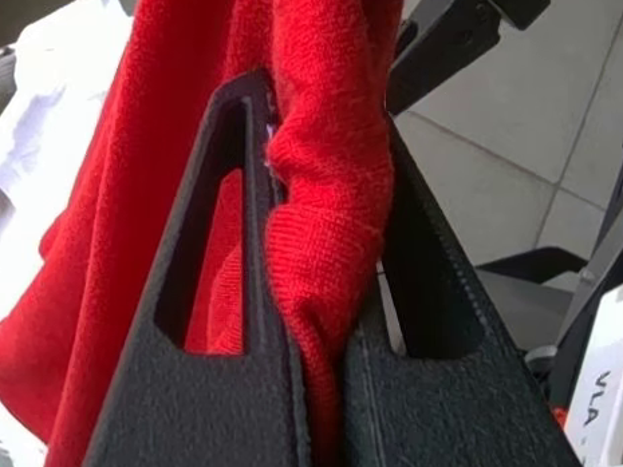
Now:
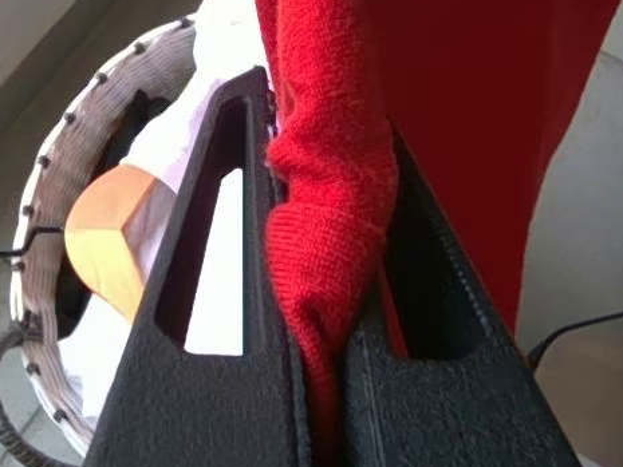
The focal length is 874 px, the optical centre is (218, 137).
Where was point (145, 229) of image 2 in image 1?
out of view
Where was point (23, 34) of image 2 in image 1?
out of view
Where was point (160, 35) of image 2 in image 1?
out of view
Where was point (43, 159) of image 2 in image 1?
out of view
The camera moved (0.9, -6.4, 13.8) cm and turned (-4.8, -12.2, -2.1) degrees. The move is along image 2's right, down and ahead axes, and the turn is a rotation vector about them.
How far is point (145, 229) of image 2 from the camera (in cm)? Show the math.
Same point in image 1: out of view, so can't triangulate
Depth by eye ≈ 65.3 cm
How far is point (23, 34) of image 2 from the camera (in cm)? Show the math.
Same point in image 1: out of view, so can't triangulate
Depth by eye ≈ 97.7 cm
